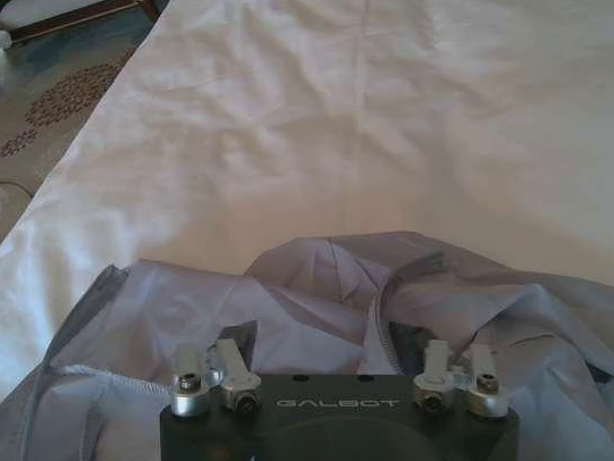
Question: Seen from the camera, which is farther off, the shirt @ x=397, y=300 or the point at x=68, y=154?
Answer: point at x=68, y=154

